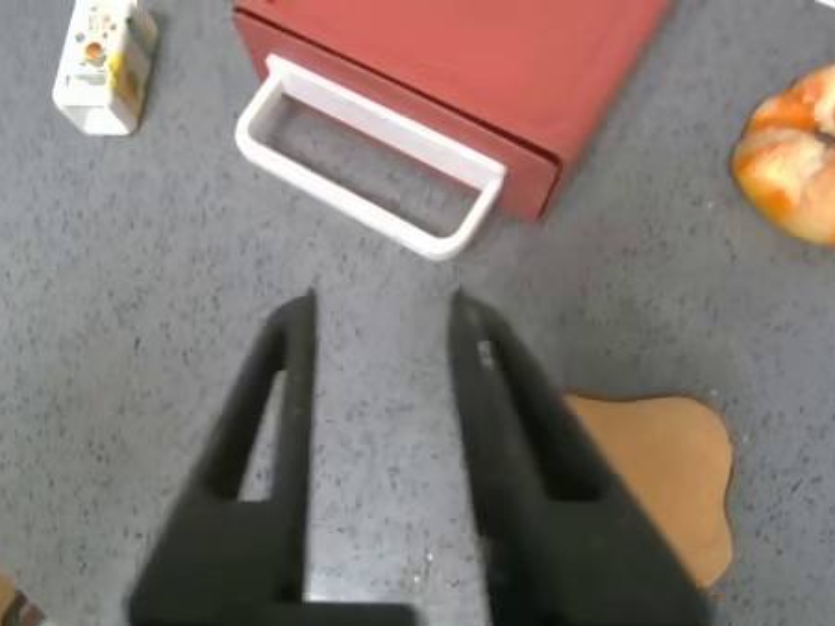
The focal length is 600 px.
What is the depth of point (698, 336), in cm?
32.5
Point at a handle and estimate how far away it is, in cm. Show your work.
Location: (293, 82)
Edges: (250, 104), (482, 220)
Span in the image = √((482 - 250)² + (220 - 104)²) = 259 px
Physical span ≈ 14.9 cm
Distance from the camera = focal length × physical span / span in the image = 600 × 14.9 / 259 = 34.5 cm
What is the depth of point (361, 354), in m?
0.351
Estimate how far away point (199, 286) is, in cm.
37.6
